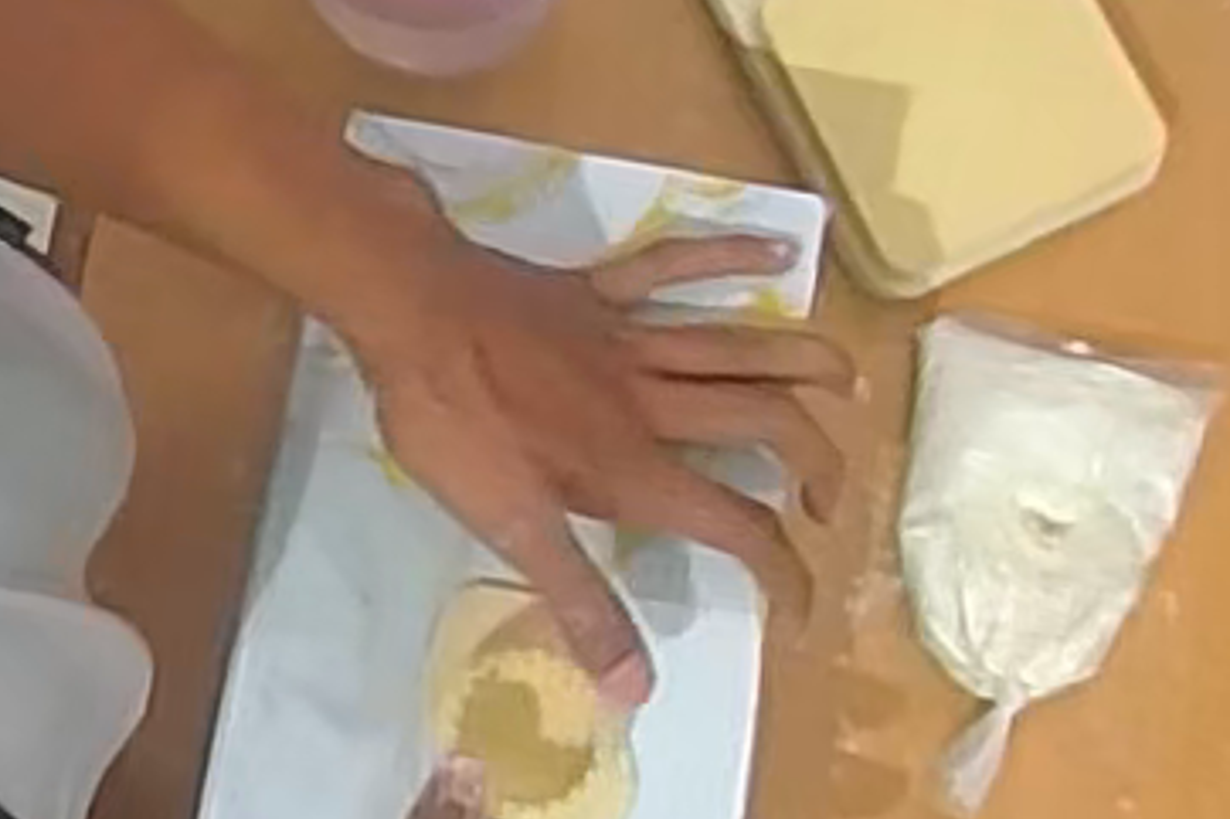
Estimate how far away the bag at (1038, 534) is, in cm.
72.7
